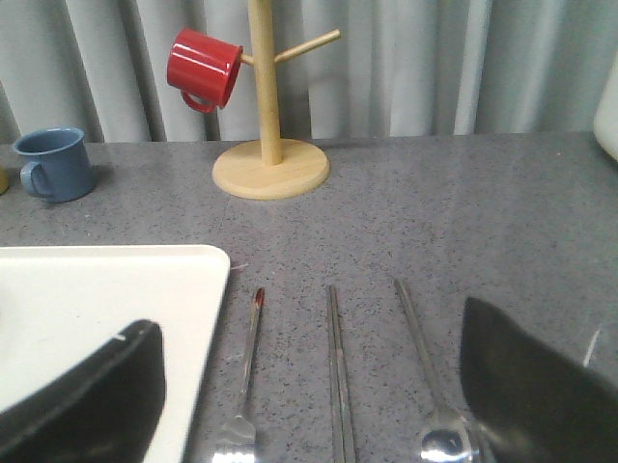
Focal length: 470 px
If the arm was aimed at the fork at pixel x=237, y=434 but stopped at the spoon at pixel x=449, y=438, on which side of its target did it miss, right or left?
Right
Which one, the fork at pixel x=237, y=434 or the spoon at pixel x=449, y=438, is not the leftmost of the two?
The spoon
